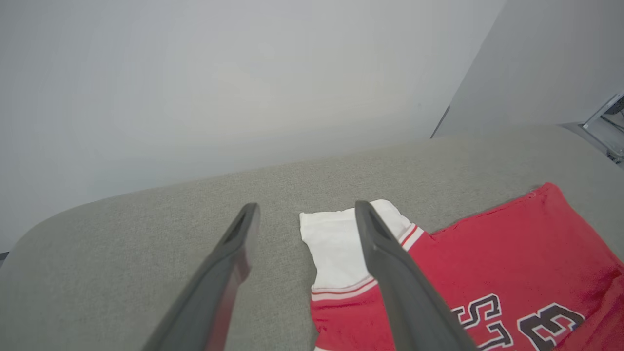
[INFO] the spot at pixel (291, 86) observed depth: 0.450 m.
[INFO] the spot at pixel (303, 198) observed depth: 0.369 m.
[INFO] the spot at pixel (216, 208) observed depth: 0.358 m.
[INFO] the spot at pixel (398, 157) observed depth: 0.439 m.
[INFO] the spot at pixel (384, 157) observed depth: 0.438 m.
[INFO] the spot at pixel (467, 149) observed depth: 0.462 m.
[INFO] line length the spot at pixel (535, 140) to the spot at pixel (467, 149): 0.176 m.
